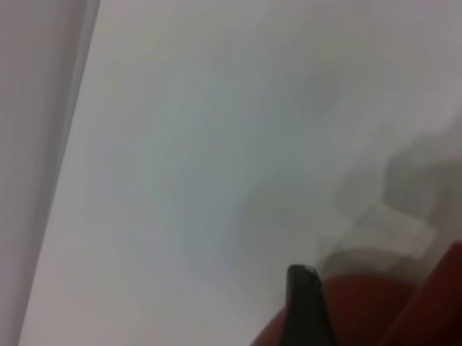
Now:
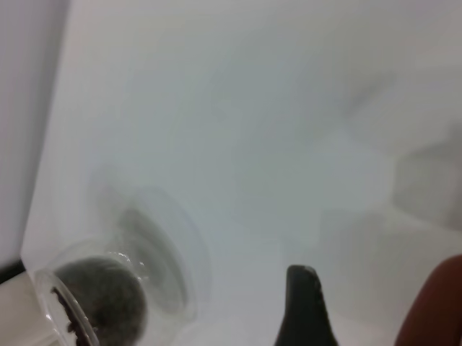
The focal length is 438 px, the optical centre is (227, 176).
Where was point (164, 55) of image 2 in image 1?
[93, 321]
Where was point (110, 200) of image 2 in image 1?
out of view
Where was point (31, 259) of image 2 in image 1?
out of view
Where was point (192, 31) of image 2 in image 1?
[105, 314]
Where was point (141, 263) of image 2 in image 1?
out of view
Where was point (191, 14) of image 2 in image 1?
[104, 306]
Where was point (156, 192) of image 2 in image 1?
out of view
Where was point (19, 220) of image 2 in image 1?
out of view
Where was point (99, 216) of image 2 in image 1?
out of view
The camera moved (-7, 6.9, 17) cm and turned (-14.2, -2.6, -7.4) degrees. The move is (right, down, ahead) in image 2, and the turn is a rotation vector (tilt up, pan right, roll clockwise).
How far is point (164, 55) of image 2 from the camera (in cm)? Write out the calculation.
In image 1: (93, 321)
Lens distortion: small
Without the rotation = (93, 321) rotated by (14.2, 2.6, 7.4) degrees = (110, 191)
Shift in y = 191 - 55 = 136 px
Pixels from centre = 191 - 176 = 15 px
Depth = (focal length * move down - pixels from centre * move ahead) / shift = (438 * 6.9 - 15 * 17) / 136 = (3022.2 - 255) / 136 = 2767.2 / 136 = 20.3 cm
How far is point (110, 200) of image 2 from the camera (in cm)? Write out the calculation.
In image 1: out of view, so can't triangulate
Depth ~ 31.3 cm
